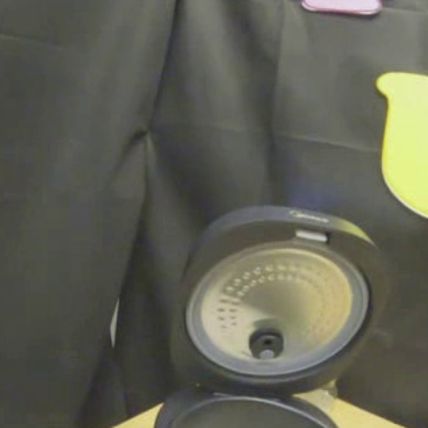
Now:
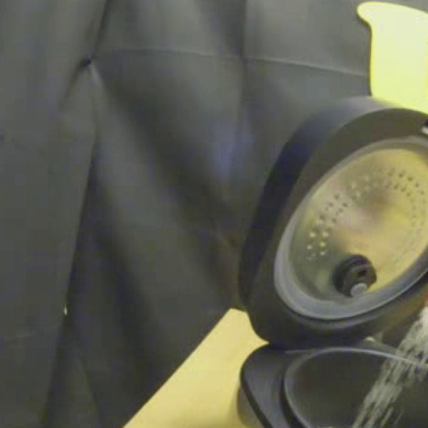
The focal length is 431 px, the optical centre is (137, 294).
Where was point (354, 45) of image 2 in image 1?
[370, 119]
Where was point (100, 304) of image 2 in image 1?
[142, 338]
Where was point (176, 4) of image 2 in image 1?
[220, 81]
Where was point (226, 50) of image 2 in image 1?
[259, 126]
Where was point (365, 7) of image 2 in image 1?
[384, 79]
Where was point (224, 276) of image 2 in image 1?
hidden
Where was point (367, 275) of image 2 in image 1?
[273, 345]
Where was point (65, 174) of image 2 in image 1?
[118, 229]
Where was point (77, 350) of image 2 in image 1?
[120, 375]
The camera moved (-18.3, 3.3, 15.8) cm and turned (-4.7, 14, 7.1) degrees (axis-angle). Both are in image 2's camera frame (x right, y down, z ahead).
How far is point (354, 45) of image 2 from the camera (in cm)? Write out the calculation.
Match in image 1: (370, 119)
Lens distortion: too large to triangulate
Depth by eye ≈ 63.0 cm
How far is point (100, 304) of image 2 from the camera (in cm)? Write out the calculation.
Match in image 1: (142, 338)
Lens distortion: too large to triangulate
Depth by eye ≈ 105.4 cm
